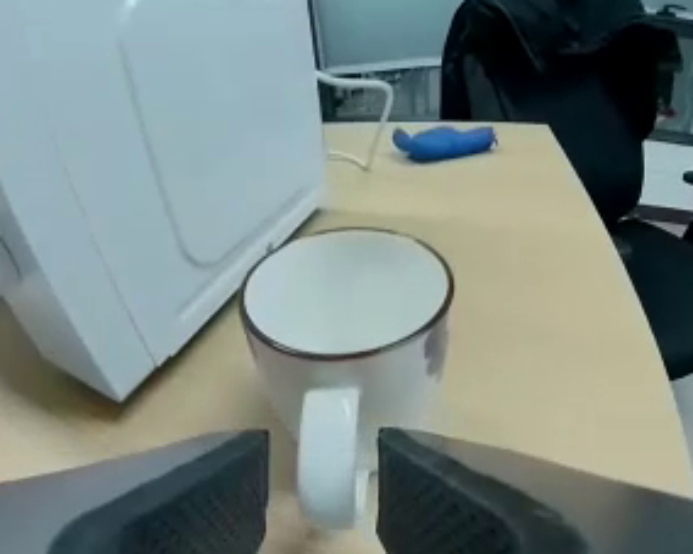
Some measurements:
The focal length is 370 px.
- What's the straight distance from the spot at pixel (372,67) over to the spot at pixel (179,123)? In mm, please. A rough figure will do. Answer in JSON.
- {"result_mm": 2448}
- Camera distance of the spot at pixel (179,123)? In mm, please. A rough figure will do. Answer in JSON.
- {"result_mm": 194}
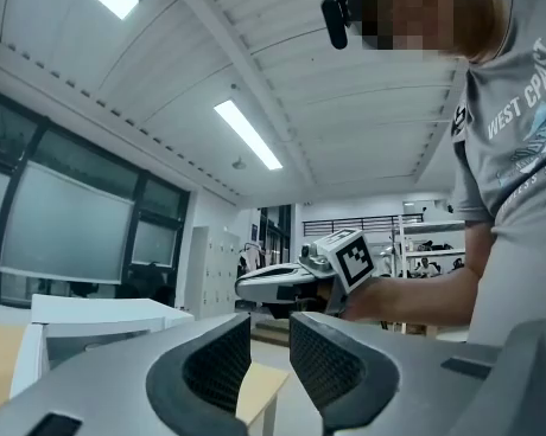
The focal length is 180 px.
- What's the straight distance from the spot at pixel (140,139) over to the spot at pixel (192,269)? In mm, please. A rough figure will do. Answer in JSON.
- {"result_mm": 2176}
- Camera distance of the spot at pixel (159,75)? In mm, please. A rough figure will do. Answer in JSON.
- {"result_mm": 1372}
